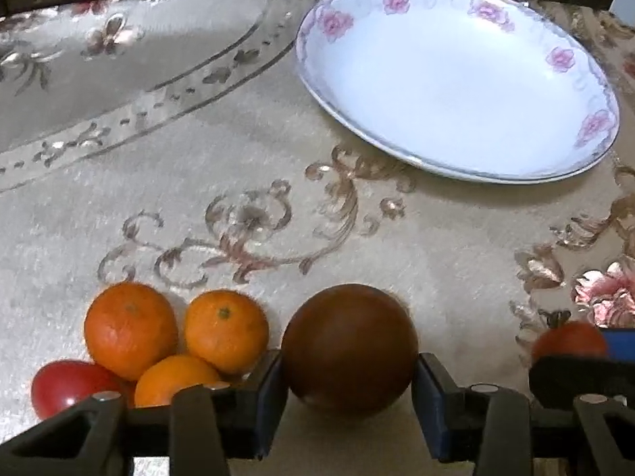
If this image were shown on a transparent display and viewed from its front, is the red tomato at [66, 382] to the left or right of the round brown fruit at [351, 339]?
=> left
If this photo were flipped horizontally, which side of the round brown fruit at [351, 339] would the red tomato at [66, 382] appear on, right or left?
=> right
